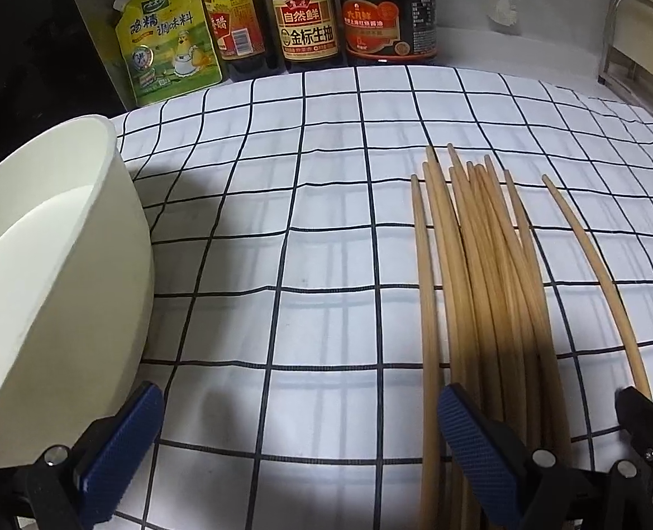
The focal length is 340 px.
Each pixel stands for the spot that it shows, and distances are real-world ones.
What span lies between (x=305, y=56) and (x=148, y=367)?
325mm

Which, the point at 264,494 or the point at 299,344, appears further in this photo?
the point at 299,344

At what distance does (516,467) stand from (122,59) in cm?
51.9

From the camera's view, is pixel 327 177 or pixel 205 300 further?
pixel 327 177

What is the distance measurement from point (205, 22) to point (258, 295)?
0.364m

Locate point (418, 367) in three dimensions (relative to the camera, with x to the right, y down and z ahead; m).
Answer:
(0.038, 0.041, 0.132)

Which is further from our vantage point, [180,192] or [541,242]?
[180,192]

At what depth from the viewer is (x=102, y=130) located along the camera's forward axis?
0.149 meters

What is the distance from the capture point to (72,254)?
0.276 feet

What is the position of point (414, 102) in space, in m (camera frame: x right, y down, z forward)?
(0.075, -0.137, 0.258)

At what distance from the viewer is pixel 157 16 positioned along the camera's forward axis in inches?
12.12

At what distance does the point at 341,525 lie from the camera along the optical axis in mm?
96

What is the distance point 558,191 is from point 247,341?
0.213 metres

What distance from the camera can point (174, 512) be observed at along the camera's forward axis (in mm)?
99

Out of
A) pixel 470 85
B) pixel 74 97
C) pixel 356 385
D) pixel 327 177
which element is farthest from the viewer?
pixel 74 97

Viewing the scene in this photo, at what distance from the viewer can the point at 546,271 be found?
0.153 metres

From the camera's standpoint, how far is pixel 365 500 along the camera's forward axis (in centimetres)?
10.2

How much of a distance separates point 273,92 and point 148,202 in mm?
146

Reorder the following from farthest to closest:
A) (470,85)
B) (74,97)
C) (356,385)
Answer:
(74,97)
(470,85)
(356,385)

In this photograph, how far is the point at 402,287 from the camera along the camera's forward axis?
0.514 ft

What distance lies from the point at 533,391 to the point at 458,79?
0.873 feet

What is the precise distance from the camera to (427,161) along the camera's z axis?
213 millimetres

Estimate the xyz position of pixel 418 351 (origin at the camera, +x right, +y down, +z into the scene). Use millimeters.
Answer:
(39, 36, 136)
